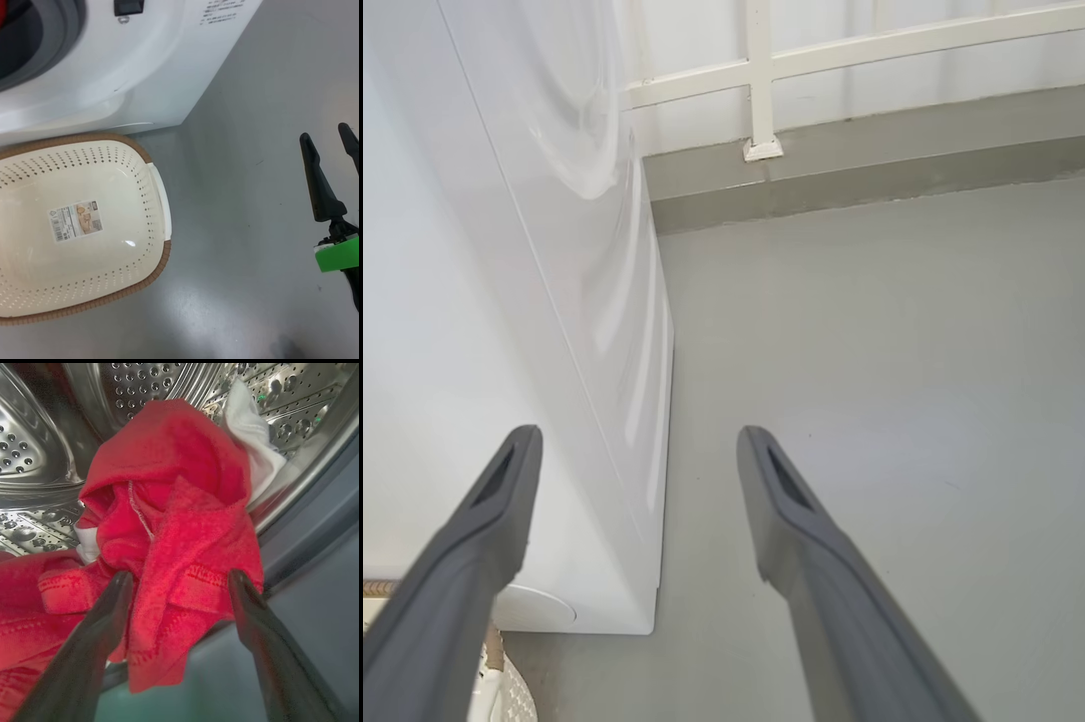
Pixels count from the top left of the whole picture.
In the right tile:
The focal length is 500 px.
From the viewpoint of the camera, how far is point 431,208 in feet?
0.494

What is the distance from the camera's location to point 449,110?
0.157 m

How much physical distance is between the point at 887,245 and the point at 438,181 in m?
0.855

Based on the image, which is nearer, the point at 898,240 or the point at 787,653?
the point at 787,653

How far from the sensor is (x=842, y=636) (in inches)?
2.42

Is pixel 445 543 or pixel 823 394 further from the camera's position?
pixel 823 394

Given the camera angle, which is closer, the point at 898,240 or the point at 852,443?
the point at 852,443

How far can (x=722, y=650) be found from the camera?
1.387 ft

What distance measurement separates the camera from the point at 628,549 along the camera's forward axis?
13.88 inches

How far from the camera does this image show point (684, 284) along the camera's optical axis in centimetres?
88.5

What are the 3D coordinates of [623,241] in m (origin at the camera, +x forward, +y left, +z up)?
(0.437, 0.088, 0.105)

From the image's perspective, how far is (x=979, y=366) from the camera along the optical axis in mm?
671

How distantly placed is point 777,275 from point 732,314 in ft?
0.425

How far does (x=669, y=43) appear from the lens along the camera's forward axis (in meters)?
1.014

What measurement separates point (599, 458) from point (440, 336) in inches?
5.64

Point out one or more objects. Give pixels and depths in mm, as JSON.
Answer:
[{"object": "washing machine", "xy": [404, 299], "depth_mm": 171}]

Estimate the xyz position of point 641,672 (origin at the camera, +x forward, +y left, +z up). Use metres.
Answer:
(0.408, 0.071, -0.280)

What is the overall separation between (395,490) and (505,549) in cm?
24.0
